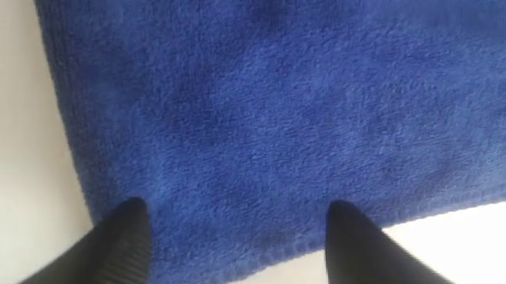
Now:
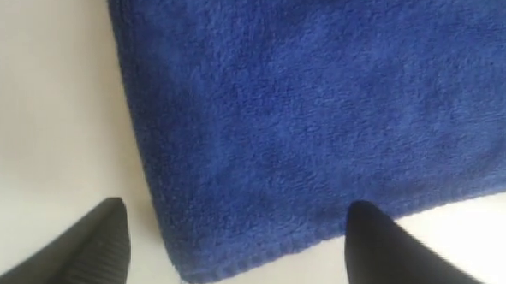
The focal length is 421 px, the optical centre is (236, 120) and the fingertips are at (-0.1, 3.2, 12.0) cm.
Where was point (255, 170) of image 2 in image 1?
[199, 200]
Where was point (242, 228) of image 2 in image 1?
[183, 259]
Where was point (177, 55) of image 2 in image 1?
[115, 92]
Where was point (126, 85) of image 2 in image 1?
[65, 125]
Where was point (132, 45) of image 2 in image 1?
[67, 87]
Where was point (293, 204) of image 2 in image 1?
[238, 232]
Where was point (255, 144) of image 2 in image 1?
[200, 174]
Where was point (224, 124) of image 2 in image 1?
[167, 156]
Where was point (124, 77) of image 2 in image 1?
[63, 116]
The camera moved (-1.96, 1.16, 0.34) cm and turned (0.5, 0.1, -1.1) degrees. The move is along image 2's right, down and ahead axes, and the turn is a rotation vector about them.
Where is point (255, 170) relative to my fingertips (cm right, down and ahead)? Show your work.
In image 1: (199, 200)
Lens distortion: small
With the camera's turn undone = (199, 200) rotated by (-0.5, -0.1, 1.1) degrees = (197, 203)
Parallax in x = 197 - 255 = -58 px
Pixels from centre = 197 - 236 = -39 px
Depth = (focal length * move right - pixels from centre * move ahead) / parallax = (421 * (-1.96) - (-39) * 0.34) / (-58) = (-825.16 - (-13.26)) / (-58) = -811.9 / (-58) = 14.0 cm
Right of the camera = (x - centre x) * depth / focal length = (255 - 236) * 14.0 / 421 = 0.6 cm
Down from the camera = (y - centre y) * depth / focal length = (170 - 120) * 14.0 / 421 = 1.7 cm
From the fingertips = (right, down, depth) - fingertips = (0.6, 1.7, 14.0) - (-0.1, 3.2, 12.0) = (0.7, -1.5, 2.0) cm
Would the fingertips close on that exact spot? no
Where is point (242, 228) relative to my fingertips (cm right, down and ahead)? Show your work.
In image 1: (183, 259)
Lens distortion: small
With the camera's turn undone = (183, 259) rotated by (-0.5, -0.1, 1.1) degrees = (179, 262)
Parallax in x = 179 - 242 = -63 px
Pixels from centre = 179 - 236 = -57 px
Depth = (focal length * move right - pixels from centre * move ahead) / parallax = (421 * (-1.96) - (-57) * 0.34) / (-63) = (-825.16 - (-19.38)) / (-63) = -805.78 / (-63) = 12.8 cm
Right of the camera = (x - centre x) * depth / focal length = (242 - 236) * 12.8 / 421 = 0.2 cm
Down from the camera = (y - centre y) * depth / focal length = (228 - 120) * 12.8 / 421 = 3.3 cm
From the fingertips = (right, down, depth) - fingertips = (0.2, 3.3, 12.8) - (-0.1, 3.2, 12.0) = (0.3, 0.1, 0.8) cm
Would the fingertips close on that exact spot? maybe
